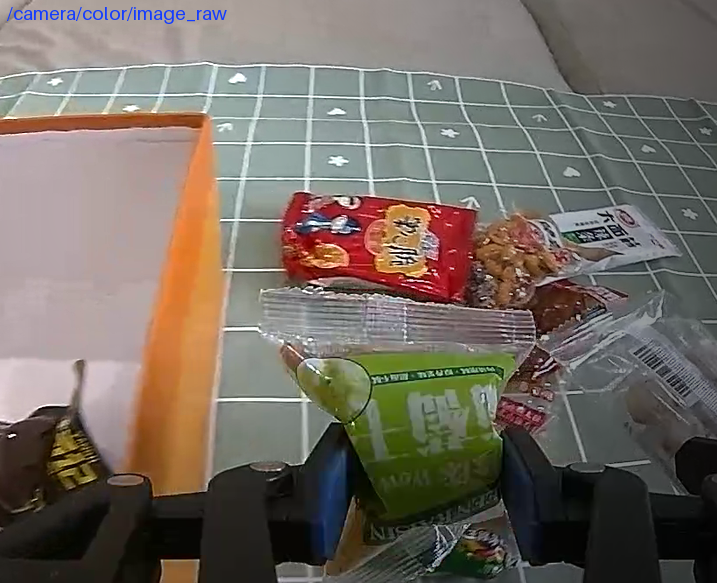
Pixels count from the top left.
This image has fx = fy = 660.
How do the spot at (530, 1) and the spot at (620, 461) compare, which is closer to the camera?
The spot at (620, 461).

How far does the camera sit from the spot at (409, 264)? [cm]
38.0 centimetres.

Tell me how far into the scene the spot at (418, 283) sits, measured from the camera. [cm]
37.1 centimetres.

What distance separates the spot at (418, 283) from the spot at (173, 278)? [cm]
16.7 centimetres.

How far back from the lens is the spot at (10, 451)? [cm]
26.7 centimetres.

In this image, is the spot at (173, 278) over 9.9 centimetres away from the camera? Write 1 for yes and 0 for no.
1

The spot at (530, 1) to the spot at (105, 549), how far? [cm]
92.8 centimetres.

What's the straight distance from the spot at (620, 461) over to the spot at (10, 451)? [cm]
30.6 centimetres.

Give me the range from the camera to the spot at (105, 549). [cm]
7.6 centimetres.

